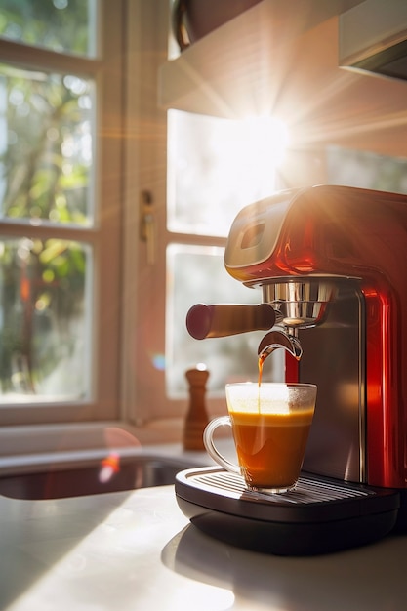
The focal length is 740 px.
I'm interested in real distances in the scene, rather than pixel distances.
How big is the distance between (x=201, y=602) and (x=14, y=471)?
0.73 meters

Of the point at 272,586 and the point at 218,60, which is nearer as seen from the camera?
the point at 272,586

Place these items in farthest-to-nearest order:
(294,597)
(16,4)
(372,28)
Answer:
1. (16,4)
2. (372,28)
3. (294,597)

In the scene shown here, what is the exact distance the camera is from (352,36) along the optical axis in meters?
0.73

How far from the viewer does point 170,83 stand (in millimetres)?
1120

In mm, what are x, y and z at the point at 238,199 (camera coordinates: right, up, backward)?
(86, 259, -1807)

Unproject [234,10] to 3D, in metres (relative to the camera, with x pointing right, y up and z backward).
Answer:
(0.04, 0.41, -1.03)

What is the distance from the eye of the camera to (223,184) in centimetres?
178

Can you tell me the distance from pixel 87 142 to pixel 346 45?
97cm

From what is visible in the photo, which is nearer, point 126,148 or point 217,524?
point 217,524

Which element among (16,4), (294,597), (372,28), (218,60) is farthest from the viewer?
(16,4)

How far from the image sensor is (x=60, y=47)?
1.60m

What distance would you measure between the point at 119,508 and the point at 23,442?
60 centimetres

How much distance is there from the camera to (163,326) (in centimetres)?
163

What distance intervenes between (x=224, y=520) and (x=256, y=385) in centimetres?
14

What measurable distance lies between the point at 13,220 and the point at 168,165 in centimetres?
38

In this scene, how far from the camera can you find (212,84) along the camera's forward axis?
109cm

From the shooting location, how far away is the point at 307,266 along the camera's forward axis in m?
0.75

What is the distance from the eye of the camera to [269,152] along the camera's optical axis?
176 centimetres

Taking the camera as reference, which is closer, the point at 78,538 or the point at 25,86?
the point at 78,538

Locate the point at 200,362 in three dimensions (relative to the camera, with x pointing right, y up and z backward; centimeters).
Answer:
(-1, -13, -174)

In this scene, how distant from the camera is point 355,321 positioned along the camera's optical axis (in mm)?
810

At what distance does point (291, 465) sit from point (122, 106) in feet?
3.63
